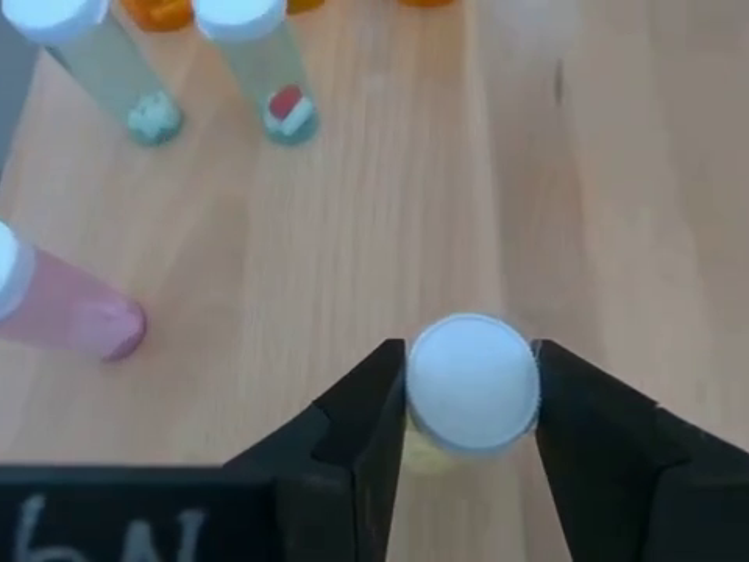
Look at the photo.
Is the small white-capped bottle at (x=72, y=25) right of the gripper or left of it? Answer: left
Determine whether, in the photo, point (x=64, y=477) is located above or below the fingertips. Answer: below
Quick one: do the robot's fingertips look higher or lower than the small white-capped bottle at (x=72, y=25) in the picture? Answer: lower
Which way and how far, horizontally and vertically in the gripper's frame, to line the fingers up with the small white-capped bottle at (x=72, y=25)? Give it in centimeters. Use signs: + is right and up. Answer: (-11.6, 7.4)
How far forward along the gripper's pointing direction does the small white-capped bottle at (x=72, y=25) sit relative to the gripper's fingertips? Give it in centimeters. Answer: 7.0
